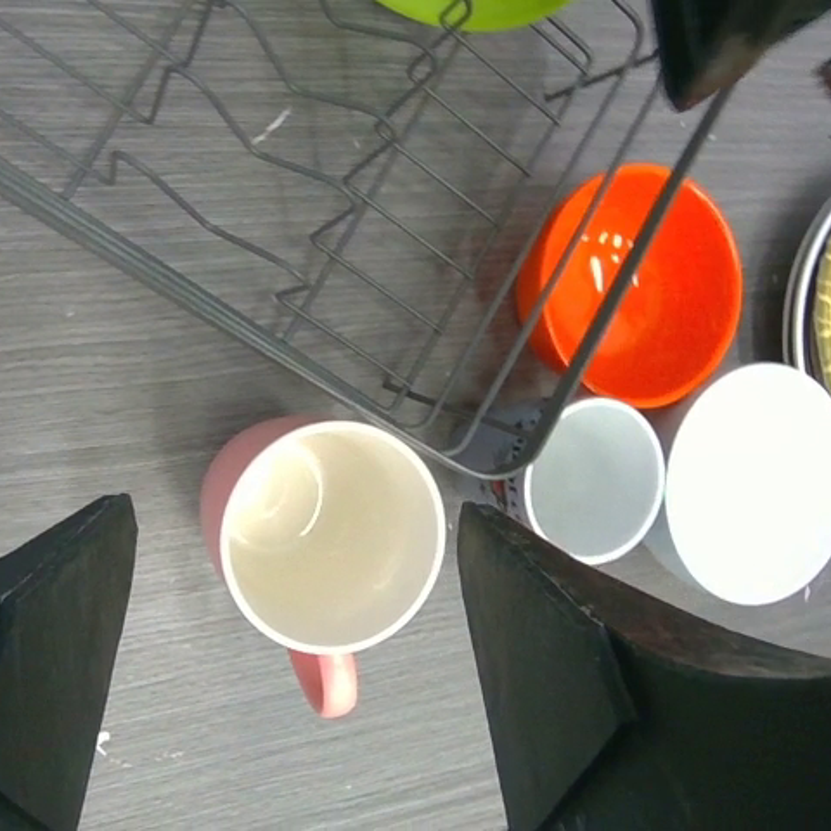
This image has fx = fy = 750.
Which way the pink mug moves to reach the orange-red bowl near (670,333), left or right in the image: right.
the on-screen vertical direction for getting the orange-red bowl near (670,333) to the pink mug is down
